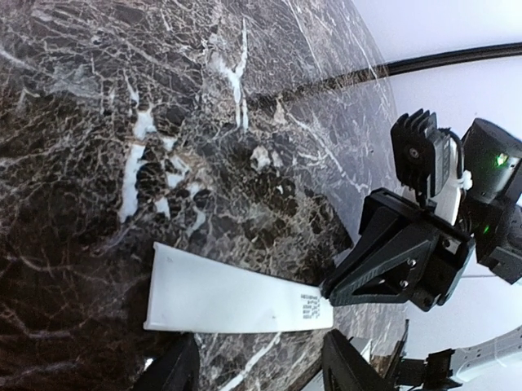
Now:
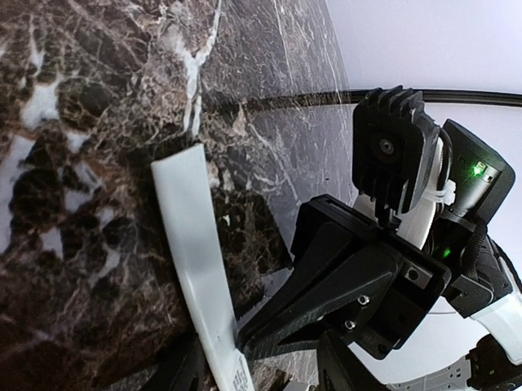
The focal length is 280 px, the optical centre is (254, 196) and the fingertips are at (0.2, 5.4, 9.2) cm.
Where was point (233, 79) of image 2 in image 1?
[268, 81]
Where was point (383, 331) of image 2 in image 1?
[428, 288]
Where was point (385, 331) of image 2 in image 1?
[429, 287]
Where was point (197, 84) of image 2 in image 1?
[241, 91]
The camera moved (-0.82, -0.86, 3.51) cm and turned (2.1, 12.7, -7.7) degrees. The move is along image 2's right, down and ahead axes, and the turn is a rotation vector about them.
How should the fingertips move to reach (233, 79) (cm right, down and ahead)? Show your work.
Match in image 1: (268, 81)
Lens distortion: too large to triangulate
Estimated depth ≈ 12.0 cm
Right of the camera ≈ -0.9 cm
Down from the camera ≈ -5.3 cm
From the fingertips = (right, down, depth) - fingertips = (-0.9, -5.3, 12.0) - (0.2, 5.4, 9.2) = (-1.1, -10.7, 2.8) cm
Would closing now pinch that exact spot? no
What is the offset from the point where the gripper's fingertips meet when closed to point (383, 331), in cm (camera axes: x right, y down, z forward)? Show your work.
Match in image 1: (428, 288)
Lens distortion: too large to triangulate
Estimated depth ≈ 14.0 cm
Right of the camera ≈ 7.7 cm
Down from the camera ≈ 8.0 cm
From the fingertips = (right, down, depth) - fingertips = (7.7, 8.0, 14.0) - (0.2, 5.4, 9.2) = (7.5, 2.6, 4.8) cm
Would closing now pinch that exact spot? no
